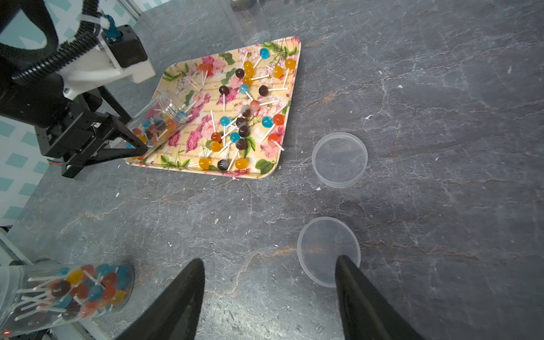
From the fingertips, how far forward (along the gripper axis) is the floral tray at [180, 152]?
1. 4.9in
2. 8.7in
2.
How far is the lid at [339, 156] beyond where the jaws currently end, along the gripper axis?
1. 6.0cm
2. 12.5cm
2.
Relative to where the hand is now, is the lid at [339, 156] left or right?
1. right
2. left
1.
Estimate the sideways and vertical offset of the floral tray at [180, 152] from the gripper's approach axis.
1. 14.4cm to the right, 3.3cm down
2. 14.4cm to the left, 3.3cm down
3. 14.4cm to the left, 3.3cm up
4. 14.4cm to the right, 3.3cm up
2.
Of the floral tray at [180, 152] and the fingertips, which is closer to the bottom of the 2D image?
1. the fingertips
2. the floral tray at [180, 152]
1.
